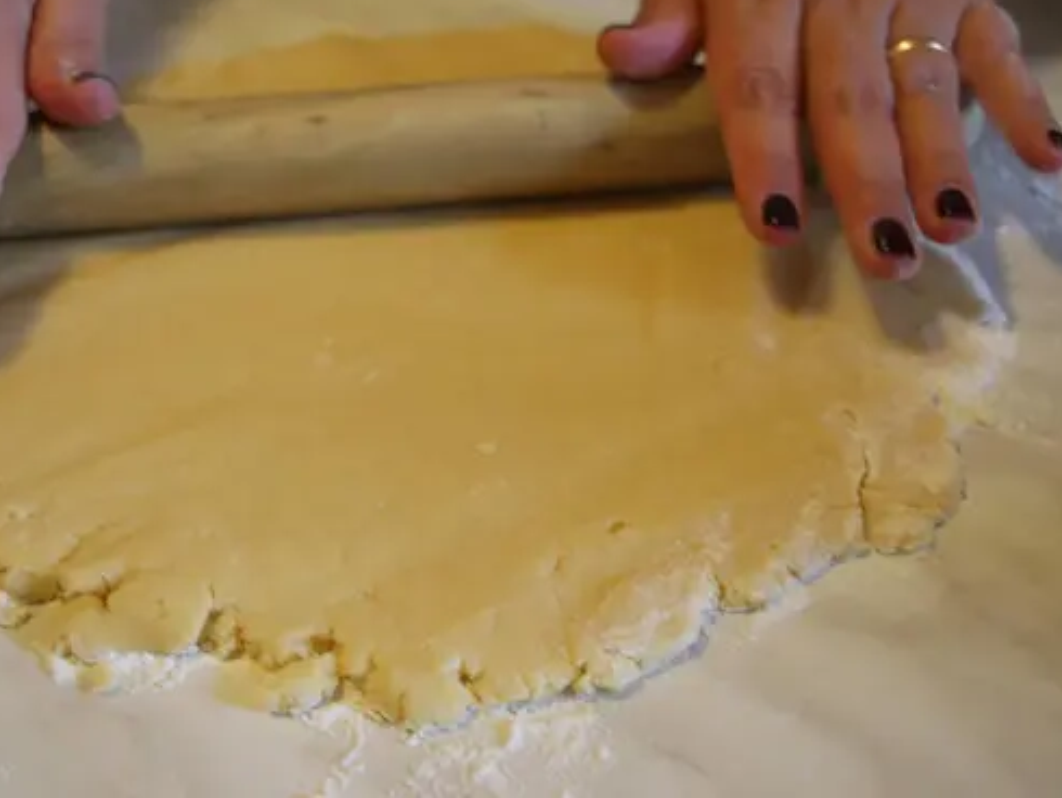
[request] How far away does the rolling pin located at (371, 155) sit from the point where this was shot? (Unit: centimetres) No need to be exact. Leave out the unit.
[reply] 59
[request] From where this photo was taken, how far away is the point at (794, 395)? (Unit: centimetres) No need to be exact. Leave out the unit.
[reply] 55
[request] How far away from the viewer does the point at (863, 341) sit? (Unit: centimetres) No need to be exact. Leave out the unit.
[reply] 57
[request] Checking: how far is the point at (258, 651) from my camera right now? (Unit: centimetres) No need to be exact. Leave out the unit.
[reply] 51
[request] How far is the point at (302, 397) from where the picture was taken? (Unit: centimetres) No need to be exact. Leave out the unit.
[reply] 55
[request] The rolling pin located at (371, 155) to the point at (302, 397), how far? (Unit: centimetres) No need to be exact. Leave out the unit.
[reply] 8
